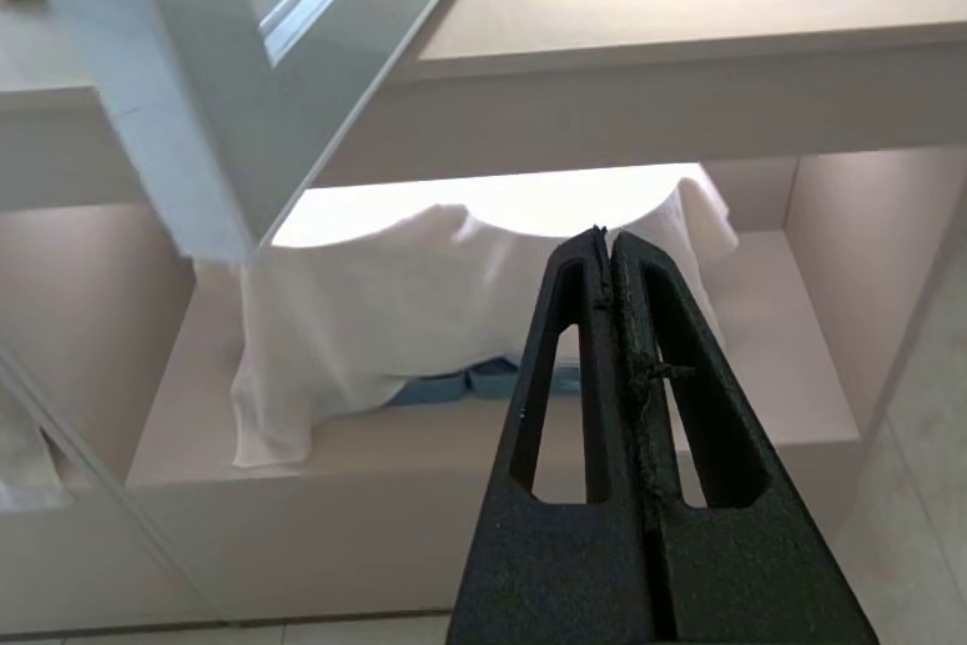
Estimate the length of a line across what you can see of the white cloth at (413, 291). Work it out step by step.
Physical span ≈ 51.9 cm
Edges: (246, 345), (718, 194)
Apparent span = √((718 − 246)² + (345 − 194)²) = 496 px
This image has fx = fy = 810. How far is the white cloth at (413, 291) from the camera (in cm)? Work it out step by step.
Depth = focal length × physical span / apparent span = 810 × 51.9 / 496 = 84.8 cm
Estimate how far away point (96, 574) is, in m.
1.031
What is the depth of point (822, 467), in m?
0.916
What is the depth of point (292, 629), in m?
1.166
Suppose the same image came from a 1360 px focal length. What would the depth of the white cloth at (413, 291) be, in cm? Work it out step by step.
Depth = focal length × physical span / apparent span = 1360 × 51.9 / 496 = 142.3 cm
